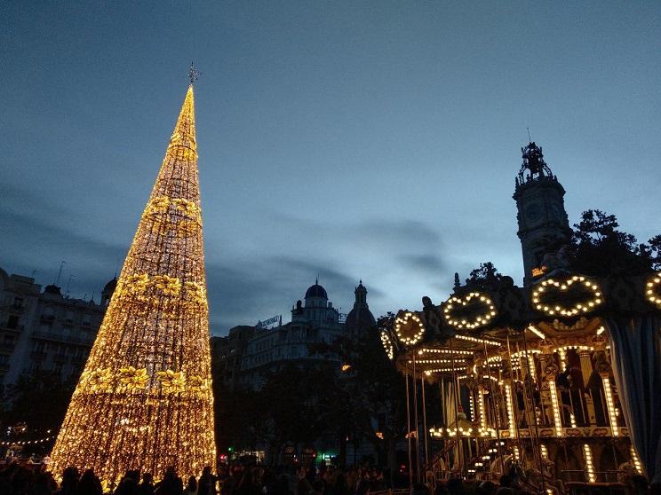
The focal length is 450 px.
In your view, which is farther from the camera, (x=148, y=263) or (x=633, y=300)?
(x=148, y=263)

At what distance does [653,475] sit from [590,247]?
20.9 metres

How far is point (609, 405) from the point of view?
41.9ft

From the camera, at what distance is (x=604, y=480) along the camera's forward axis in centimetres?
1224

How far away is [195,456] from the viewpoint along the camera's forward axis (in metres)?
13.4

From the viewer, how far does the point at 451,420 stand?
18.7m

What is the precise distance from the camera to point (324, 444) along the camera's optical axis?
60.8 meters

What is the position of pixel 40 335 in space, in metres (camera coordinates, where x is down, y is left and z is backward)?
(10.34, 33.89, -53.03)

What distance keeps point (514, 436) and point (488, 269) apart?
25074mm

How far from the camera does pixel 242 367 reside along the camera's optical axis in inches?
3071

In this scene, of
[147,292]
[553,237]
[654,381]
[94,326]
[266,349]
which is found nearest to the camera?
[654,381]

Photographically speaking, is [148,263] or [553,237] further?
[553,237]

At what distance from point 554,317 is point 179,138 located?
43.9ft

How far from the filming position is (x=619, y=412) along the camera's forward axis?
41.5 feet

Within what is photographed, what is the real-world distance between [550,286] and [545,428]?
5257mm

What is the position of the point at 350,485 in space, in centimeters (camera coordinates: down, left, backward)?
(1010, -85, -1920)

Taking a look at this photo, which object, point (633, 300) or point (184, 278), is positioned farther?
point (184, 278)

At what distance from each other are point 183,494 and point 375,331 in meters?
24.3

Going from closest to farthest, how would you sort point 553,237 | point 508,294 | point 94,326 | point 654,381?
point 654,381
point 508,294
point 553,237
point 94,326

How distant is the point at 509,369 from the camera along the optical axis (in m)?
14.8

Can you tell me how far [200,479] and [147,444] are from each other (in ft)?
7.94

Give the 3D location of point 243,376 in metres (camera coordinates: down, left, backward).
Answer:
(22.03, 14.75, -77.26)

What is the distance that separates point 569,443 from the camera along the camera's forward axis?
1302cm
